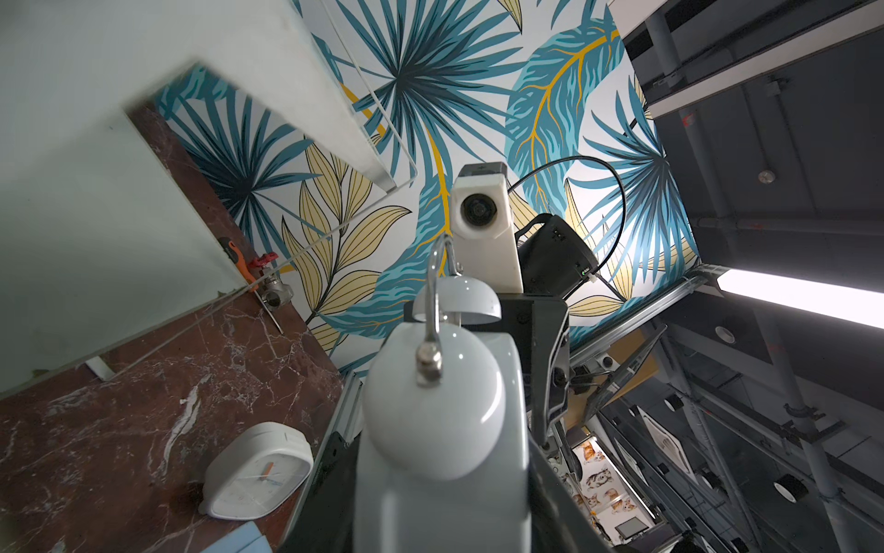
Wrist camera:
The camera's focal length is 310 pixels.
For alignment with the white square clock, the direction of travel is left.
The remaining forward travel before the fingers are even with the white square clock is fifteen centimetres.
